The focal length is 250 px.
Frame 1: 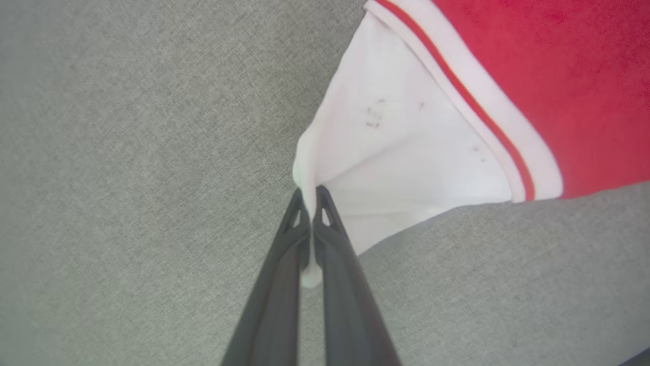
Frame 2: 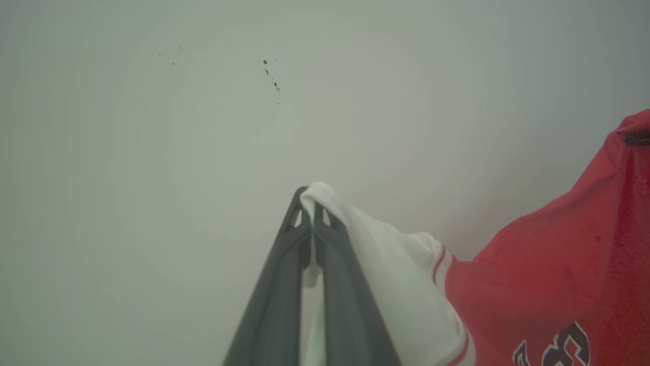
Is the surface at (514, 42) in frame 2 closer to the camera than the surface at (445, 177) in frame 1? No
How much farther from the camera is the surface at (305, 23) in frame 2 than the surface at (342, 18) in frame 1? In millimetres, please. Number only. 246
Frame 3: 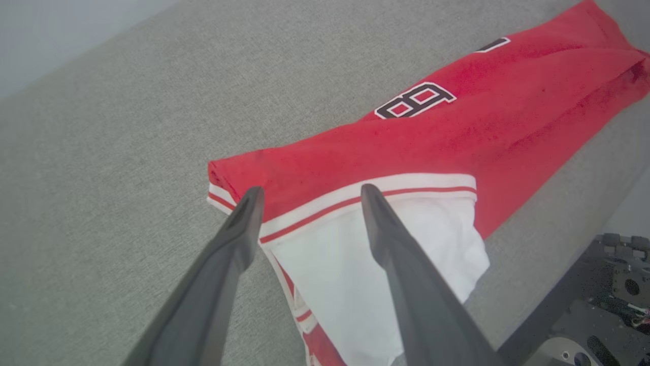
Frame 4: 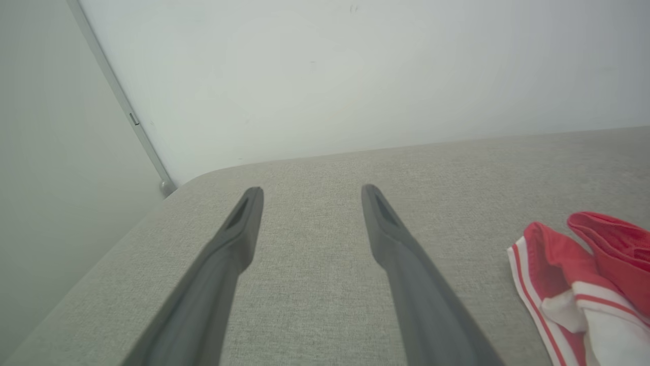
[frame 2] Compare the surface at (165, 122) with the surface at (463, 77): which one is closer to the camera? surface at (165, 122)
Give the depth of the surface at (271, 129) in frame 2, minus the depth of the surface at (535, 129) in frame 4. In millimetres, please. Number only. -221
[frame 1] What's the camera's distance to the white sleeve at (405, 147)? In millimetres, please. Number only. 123
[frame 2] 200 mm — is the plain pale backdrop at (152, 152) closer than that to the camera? No
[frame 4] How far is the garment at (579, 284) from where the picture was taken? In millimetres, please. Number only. 149
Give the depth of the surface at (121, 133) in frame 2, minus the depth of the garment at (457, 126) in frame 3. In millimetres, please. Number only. 128
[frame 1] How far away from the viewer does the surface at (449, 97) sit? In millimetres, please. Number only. 119
